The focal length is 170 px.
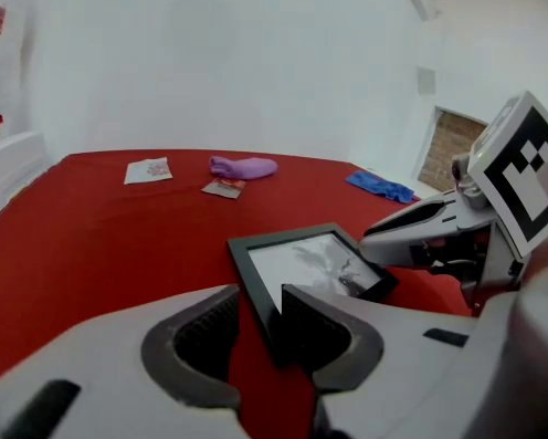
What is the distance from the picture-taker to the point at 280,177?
383 millimetres

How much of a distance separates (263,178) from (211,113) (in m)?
0.28

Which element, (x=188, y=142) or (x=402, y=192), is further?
(x=402, y=192)

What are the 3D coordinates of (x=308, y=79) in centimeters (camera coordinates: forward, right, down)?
(49.0, 13.7, -51.2)

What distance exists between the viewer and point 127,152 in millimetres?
330

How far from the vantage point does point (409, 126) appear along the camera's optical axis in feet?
3.43

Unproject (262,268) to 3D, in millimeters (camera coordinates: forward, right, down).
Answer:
(146, -10, 43)

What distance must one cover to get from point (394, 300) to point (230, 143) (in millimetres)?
551

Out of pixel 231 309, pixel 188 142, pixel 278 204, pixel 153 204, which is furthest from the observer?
pixel 188 142

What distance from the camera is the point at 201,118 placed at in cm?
40.8

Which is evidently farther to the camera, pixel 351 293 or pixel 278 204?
pixel 278 204

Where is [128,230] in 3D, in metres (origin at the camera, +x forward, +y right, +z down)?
(0.146, -0.158, 0.015)

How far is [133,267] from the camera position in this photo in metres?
0.12

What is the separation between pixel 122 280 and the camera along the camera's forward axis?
0.341 feet

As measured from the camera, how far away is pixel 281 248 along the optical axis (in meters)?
0.17

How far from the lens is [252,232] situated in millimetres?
198

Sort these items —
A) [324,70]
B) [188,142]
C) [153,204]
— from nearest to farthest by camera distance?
[153,204]
[188,142]
[324,70]

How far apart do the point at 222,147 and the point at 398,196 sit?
0.58 metres

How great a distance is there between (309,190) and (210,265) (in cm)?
27.5

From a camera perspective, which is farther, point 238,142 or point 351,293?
point 238,142

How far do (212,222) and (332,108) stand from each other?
71.3 centimetres

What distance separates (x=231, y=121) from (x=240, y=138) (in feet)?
0.21

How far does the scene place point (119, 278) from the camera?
104 mm
